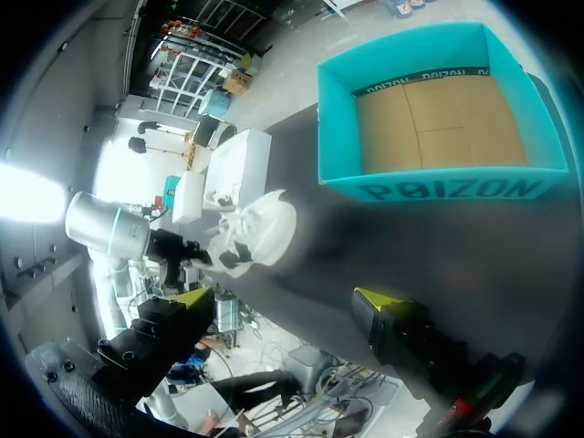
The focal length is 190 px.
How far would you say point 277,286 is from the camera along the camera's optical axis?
573mm

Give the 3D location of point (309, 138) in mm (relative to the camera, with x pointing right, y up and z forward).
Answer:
(70, 241, 530)

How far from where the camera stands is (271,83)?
2.21 metres

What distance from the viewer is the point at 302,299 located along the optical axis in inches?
19.45

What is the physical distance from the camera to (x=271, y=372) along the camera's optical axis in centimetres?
131.9

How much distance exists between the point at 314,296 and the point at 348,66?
1.822ft

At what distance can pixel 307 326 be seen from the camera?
47.2 cm

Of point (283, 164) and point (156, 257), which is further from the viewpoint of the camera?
point (283, 164)

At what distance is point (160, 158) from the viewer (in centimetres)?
364.5

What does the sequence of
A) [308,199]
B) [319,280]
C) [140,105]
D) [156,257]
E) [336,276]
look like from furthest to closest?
[140,105]
[308,199]
[319,280]
[336,276]
[156,257]

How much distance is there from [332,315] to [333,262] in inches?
5.23

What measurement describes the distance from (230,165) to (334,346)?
0.72m

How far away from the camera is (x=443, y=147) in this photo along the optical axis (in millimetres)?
257

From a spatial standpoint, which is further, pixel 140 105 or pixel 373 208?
pixel 140 105

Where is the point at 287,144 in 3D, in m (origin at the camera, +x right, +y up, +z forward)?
(0.006, 0.248, 0.599)

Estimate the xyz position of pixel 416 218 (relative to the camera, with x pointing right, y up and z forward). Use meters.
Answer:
(0.246, 0.003, 0.304)

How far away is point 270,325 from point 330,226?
1.69m

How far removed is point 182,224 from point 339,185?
175.1cm

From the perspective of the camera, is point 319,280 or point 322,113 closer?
point 322,113

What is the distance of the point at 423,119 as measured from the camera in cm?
28.1

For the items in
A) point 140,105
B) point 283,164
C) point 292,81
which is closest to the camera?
point 283,164

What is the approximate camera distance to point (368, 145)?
383 millimetres

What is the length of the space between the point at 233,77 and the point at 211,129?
178.6cm
